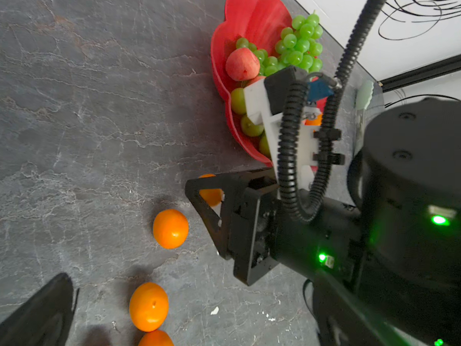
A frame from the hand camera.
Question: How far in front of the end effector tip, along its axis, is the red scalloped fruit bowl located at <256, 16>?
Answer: 13.7 inches.

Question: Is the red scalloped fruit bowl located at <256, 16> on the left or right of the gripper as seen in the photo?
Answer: Right.

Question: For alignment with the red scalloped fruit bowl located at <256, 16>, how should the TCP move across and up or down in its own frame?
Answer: 3.6 inches right and 2.5 inches up.

